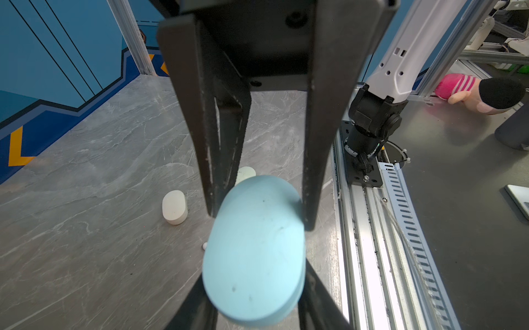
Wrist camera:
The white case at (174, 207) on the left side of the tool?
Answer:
Yes.
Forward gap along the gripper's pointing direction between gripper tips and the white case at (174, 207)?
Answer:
About 20.5 centimeters.
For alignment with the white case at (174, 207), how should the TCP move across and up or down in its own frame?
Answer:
Left: 14.7 centimeters, then down: 13.1 centimeters.
